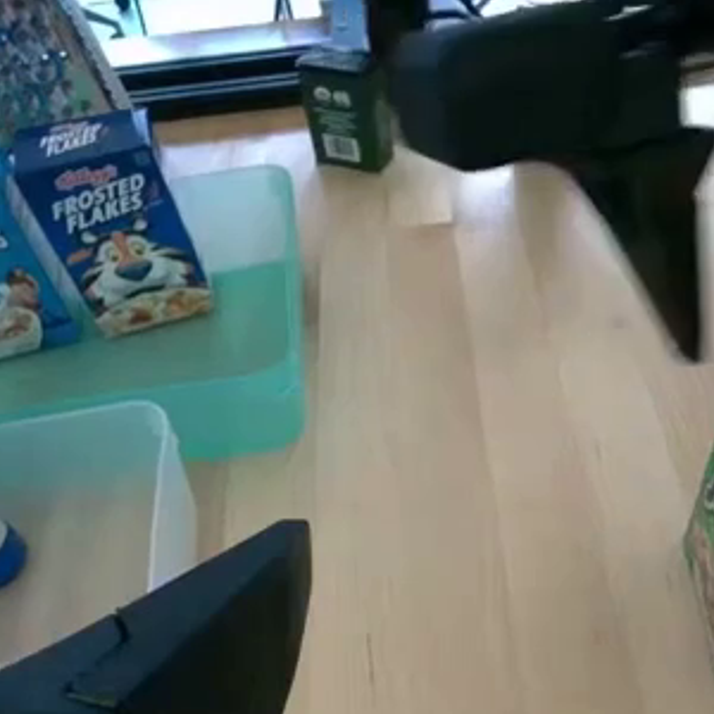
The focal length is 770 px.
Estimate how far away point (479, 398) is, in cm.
44.1
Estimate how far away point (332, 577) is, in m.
0.373
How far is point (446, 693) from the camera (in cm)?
33.4
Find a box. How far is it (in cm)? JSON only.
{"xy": [86, 160], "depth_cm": 40.6}
